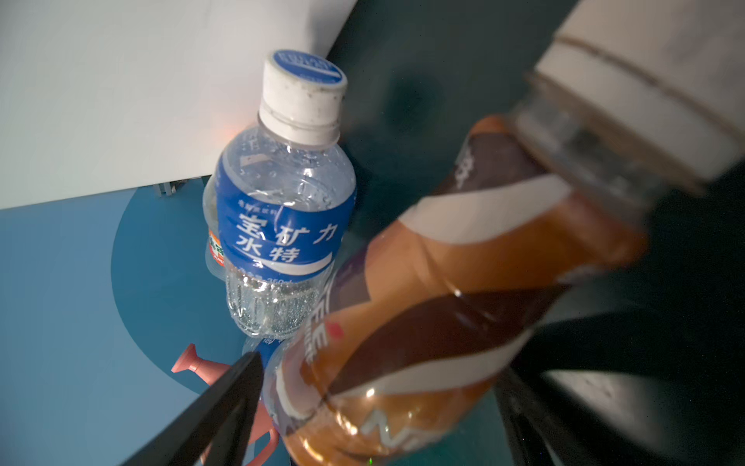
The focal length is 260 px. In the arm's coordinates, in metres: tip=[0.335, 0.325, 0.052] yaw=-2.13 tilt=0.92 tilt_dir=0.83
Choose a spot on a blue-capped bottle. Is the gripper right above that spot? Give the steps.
Blue-capped bottle: pixel (285, 185)
Where the gripper would land: (370, 366)
Gap right in the picture ≈ -0.037 m
Gap up in the picture ≈ 0.057 m
Picture right, in the arm's axes = (cos(yaw), sin(yaw)) = (cos(-2.13), sin(-2.13)) = (-0.531, -0.848)
Picture up, in the arm's axes = (-sin(yaw), cos(yaw)) = (0.848, -0.531)
Move = gap right · picture right + gap up · picture up = -0.037 · (-0.531, -0.848) + 0.057 · (0.848, -0.531) = (0.068, 0.001) m
Target = tip + move = (0.335, 0.325) + (0.068, 0.001) = (0.403, 0.326) m
Length of the move = √(0.068² + 0.001²) = 0.068 m
Lined up (within 0.02 m)? 0.068 ≥ 0.02, so no
